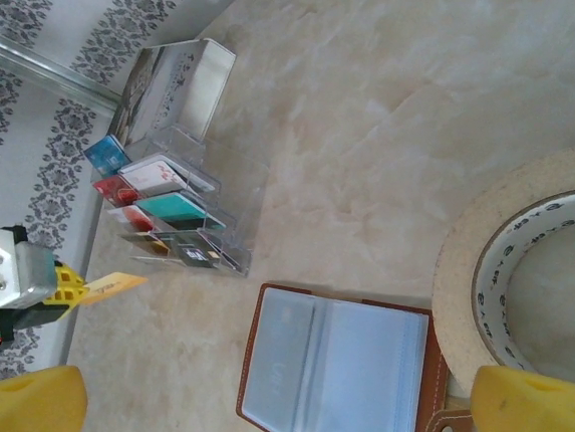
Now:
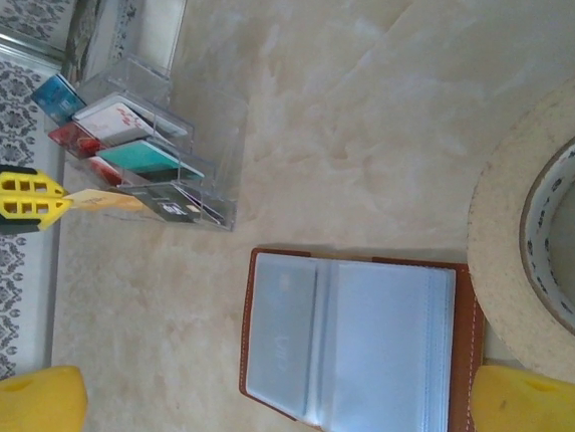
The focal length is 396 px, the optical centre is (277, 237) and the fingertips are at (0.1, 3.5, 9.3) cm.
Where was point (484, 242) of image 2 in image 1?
[445, 291]
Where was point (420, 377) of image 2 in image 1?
[392, 407]
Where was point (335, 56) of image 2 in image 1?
[349, 127]
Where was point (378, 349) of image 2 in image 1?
[359, 380]
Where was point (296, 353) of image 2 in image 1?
[289, 379]
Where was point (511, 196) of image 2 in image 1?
[468, 255]
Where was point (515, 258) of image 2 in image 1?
[467, 306]
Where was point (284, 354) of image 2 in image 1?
[279, 379]
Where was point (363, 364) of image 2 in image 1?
[345, 393]
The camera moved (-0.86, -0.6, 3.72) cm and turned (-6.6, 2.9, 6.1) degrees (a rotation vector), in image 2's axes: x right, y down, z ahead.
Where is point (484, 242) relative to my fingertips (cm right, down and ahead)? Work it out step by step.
In image 1: (445, 291)
Lens distortion: small
Without the rotation = (445, 291) rotated by (6.6, -2.9, -6.1) degrees = (423, 228)
Disparity in x = 423 - 484 = -61 px
Pixels from centre = 423 - 277 = 146 px
Depth = (focal length · move right - pixels from centre · move ahead) / disparity = (396 · (-0.86) - 146 · 3.72) / (-61) = (-340.56 - 543.12) / (-61) = -883.68 / (-61) = 14.5 cm
Right of the camera = (x - centre x) · depth / focal length = (484 - 277) · 14.5 / 396 = 7.6 cm
Down from the camera = (y - centre y) · depth / focal length = (242 - 237) · 14.5 / 396 = 0.2 cm
From the fingertips = (right, down, depth) - fingertips = (7.6, 0.2, 14.5) - (0.1, 3.5, 9.3) = (7.5, -3.3, 5.2) cm
Is that point where the fingertips would close? no
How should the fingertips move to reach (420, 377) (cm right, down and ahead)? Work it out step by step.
In image 1: (392, 407)
Lens distortion: small
Without the rotation = (392, 407) rotated by (6.6, -2.9, -6.1) degrees = (381, 342)
Disparity in x = 381 - 420 = -39 px
Pixels from centre = 381 - 277 = 104 px
Depth = (focal length · move right - pixels from centre · move ahead) / disparity = (396 · (-0.86) - 104 · 3.72) / (-39) = (-340.56 - 386.88) / (-39) = -727.44 / (-39) = 18.7 cm
Right of the camera = (x - centre x) · depth / focal length = (420 - 277) · 18.7 / 396 = 6.8 cm
Down from the camera = (y - centre y) · depth / focal length = (377 - 237) · 18.7 / 396 = 6.6 cm
From the fingertips = (right, down, depth) - fingertips = (6.8, 6.6, 18.7) - (0.1, 3.5, 9.3) = (6.7, 3.1, 9.4) cm
Is that point where the fingertips would close? no
